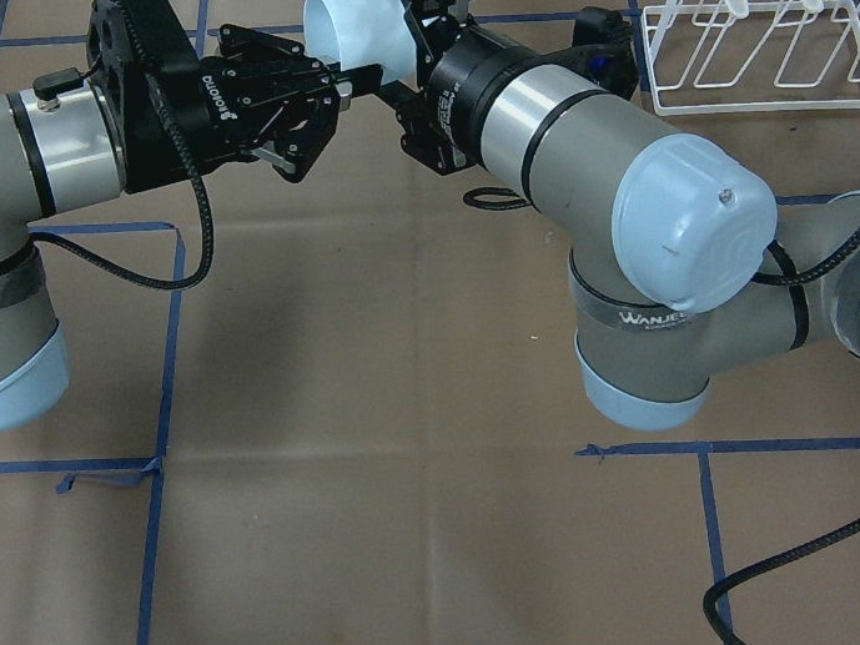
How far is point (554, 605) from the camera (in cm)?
72.8
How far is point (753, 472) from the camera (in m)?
0.765
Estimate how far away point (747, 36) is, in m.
0.944
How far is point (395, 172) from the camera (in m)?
0.908
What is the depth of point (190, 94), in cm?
51.6
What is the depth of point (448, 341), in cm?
83.0
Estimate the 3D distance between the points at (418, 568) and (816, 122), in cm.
59.8
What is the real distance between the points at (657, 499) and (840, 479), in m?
0.160
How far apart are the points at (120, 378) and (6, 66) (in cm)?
40.6
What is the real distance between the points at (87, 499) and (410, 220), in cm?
39.8
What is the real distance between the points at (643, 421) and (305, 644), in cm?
38.8
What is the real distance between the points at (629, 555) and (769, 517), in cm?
12.5
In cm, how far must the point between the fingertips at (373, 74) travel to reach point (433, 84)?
8.7
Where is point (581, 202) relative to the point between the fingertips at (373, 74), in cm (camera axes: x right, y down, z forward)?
10.8, 9.4, -16.9
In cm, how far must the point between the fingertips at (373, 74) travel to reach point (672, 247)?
27.9
